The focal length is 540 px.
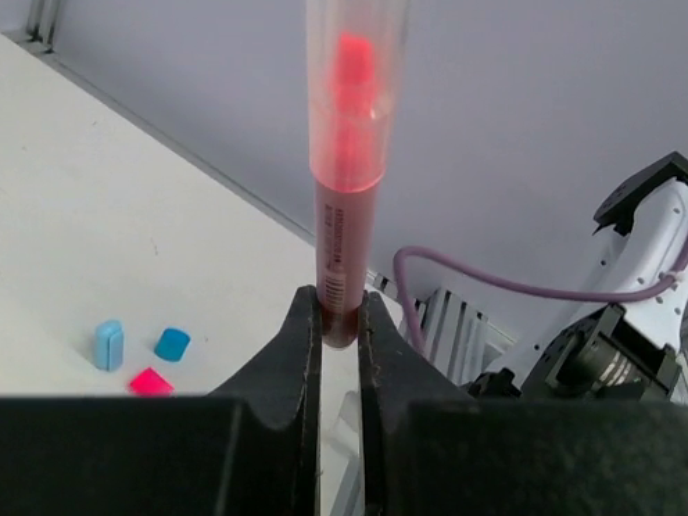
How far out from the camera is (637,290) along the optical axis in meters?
0.40

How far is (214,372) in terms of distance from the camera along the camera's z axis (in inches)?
21.15

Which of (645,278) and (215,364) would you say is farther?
(215,364)

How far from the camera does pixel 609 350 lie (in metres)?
0.36

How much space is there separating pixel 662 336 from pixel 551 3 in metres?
0.42

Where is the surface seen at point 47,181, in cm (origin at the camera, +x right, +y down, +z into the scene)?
(-33.0, -8.6, 60.1)

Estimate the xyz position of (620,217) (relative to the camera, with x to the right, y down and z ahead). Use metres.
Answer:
(0.274, -0.041, 0.527)

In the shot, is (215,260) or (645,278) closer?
(645,278)

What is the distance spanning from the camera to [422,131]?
72.6 centimetres

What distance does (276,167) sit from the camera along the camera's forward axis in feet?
2.71

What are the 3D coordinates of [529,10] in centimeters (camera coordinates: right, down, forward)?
(21.7, -29.1, 61.5)

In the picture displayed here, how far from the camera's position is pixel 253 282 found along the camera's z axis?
2.134 ft

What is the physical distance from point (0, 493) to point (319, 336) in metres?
0.10

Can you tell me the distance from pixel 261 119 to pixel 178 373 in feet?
1.38

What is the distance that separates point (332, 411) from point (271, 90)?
454 millimetres

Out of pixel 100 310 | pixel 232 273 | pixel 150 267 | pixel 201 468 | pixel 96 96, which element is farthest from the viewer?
pixel 96 96

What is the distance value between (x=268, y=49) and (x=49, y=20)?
1.149 ft

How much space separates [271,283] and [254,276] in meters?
0.02

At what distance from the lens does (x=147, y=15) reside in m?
0.77

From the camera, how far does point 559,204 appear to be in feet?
2.36

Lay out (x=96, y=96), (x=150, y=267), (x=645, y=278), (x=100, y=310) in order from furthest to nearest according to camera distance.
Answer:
(x=96, y=96), (x=150, y=267), (x=100, y=310), (x=645, y=278)

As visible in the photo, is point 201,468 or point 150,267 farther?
point 150,267

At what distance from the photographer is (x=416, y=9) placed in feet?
2.13
